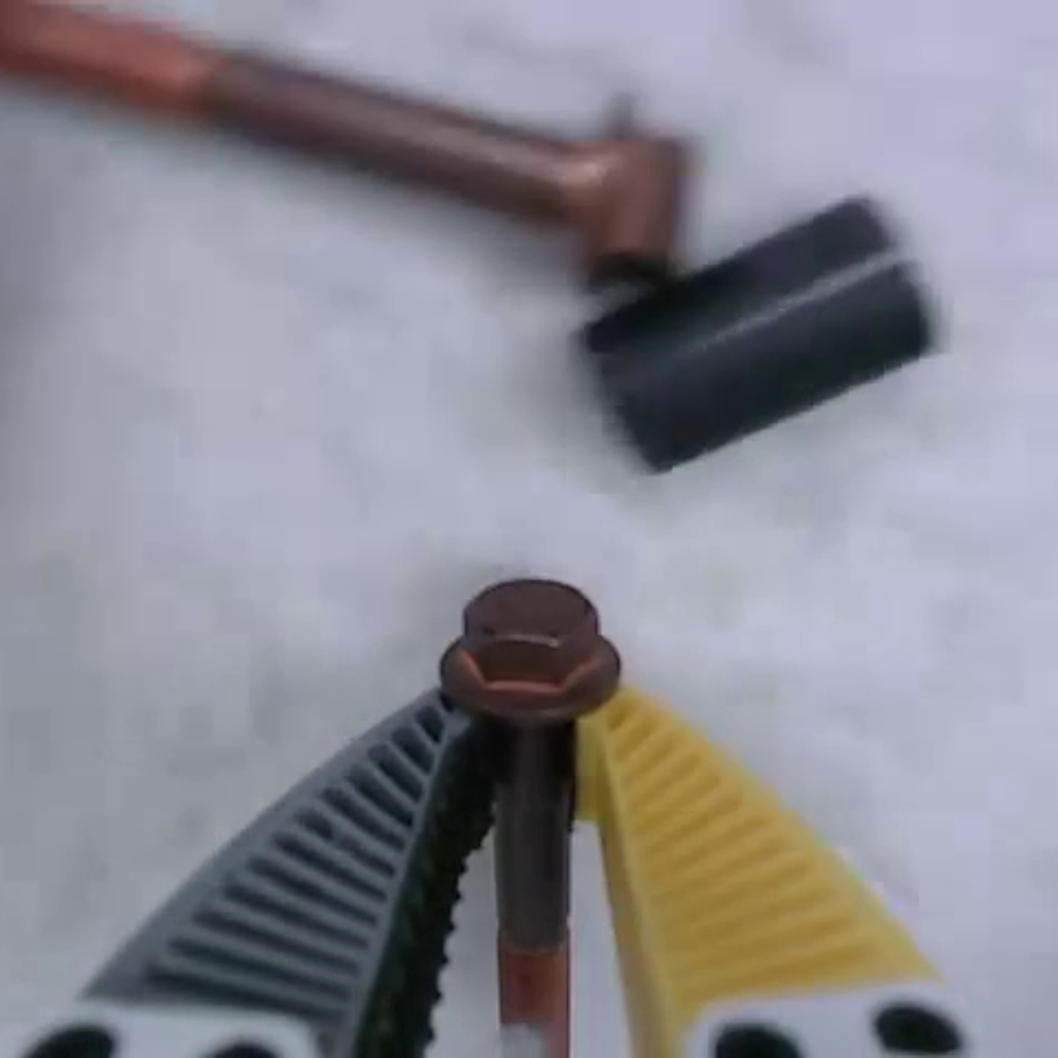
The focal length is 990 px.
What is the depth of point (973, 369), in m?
0.129
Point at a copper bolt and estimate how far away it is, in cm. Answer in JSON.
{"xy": [527, 653], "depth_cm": 11.8}
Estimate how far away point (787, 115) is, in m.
0.117
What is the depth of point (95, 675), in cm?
15.0
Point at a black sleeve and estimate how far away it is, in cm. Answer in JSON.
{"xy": [754, 364], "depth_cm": 11.9}
